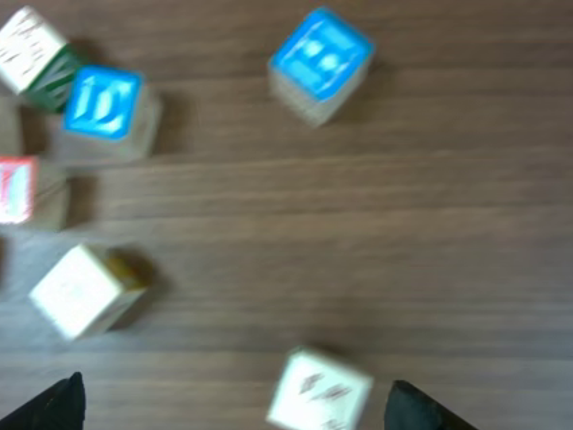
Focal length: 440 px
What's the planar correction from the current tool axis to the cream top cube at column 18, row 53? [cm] Go 10.3 cm left and 6.7 cm up.
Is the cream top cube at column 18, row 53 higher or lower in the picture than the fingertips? In the picture, the cream top cube at column 18, row 53 appears higher than the fingertips.
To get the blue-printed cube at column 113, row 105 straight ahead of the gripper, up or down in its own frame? You'd move up.
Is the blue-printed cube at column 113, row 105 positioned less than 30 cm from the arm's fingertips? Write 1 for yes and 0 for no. 1
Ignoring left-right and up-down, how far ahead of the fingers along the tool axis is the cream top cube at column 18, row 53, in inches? Around 5.9 in forward.
